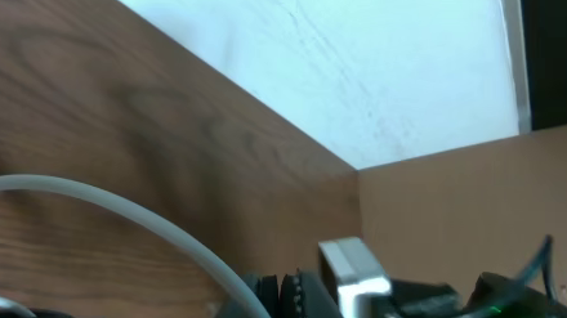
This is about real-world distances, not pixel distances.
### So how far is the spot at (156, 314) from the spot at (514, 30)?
23.3 in

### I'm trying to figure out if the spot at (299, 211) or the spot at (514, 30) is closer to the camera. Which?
The spot at (514, 30)

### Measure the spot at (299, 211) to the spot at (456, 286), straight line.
14.6 in

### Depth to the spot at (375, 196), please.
38.2 in

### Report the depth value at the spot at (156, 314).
16.0 in

